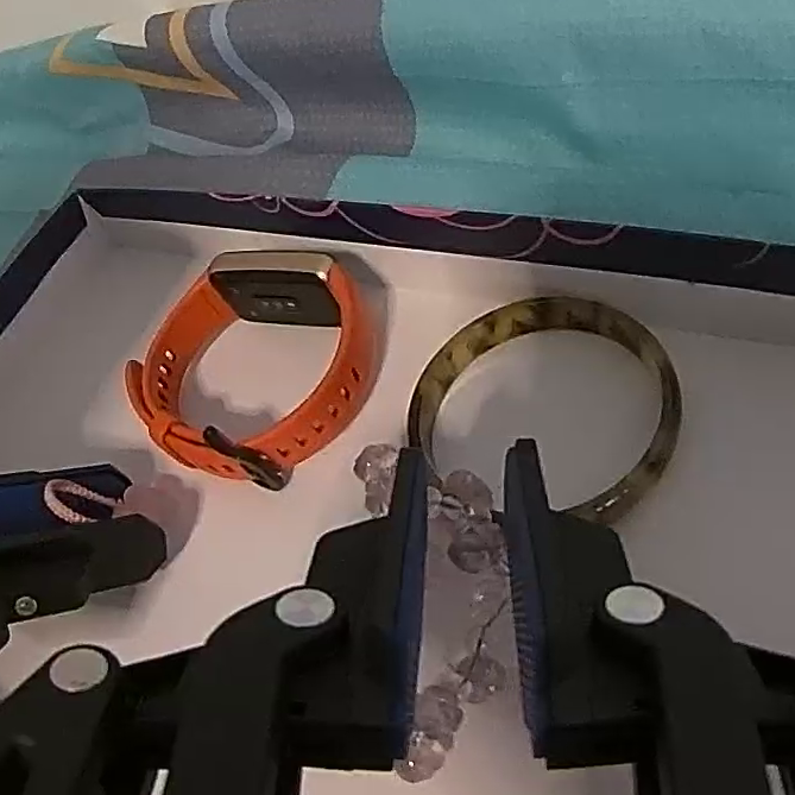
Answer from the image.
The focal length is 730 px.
Across, is the orange watch at pixel [245, 285] bigger than 5 inches? No.
